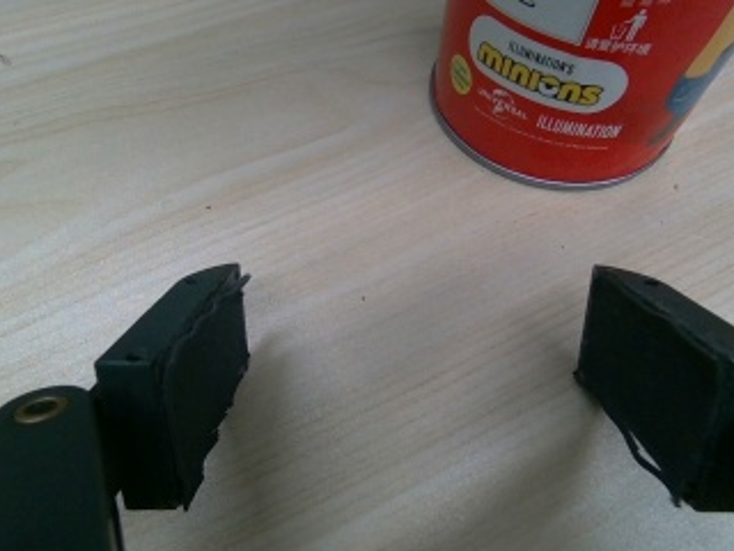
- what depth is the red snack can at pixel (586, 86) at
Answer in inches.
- Approximately 3.9 in
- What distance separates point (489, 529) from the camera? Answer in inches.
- Approximately 3.5 in
